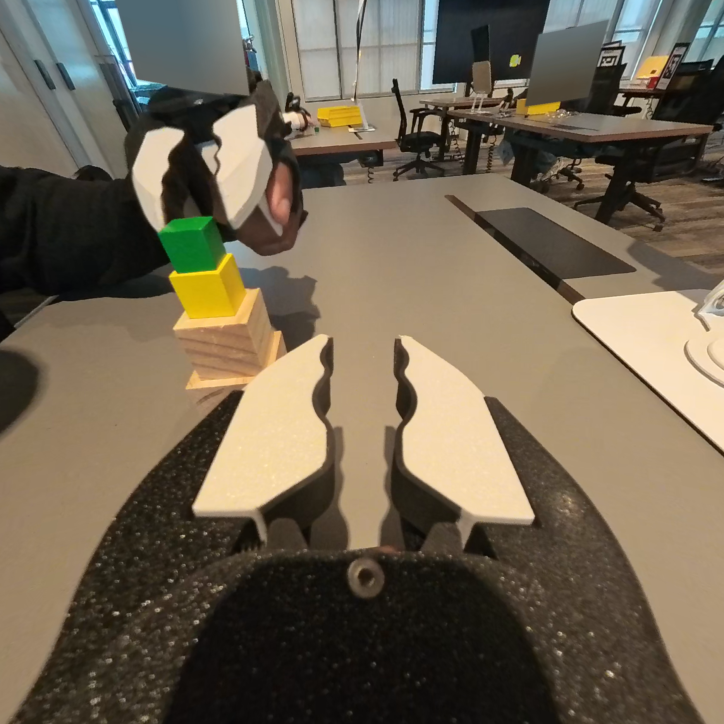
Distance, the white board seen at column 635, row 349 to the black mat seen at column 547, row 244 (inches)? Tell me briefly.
approx 9.0 inches
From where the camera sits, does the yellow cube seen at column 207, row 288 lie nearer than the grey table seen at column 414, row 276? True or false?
True.
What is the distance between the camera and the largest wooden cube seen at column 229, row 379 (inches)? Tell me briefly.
Maybe 7.4 inches.
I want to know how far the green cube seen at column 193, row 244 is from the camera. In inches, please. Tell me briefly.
Roughly 5.8 inches.
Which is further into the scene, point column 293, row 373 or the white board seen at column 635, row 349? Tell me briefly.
The white board seen at column 635, row 349 sits farther back.
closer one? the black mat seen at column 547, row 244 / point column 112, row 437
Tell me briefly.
Point column 112, row 437 is closest.
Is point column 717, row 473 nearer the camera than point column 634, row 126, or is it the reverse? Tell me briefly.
Point column 717, row 473, I think.
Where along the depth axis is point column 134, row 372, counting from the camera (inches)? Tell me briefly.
10.8 inches.
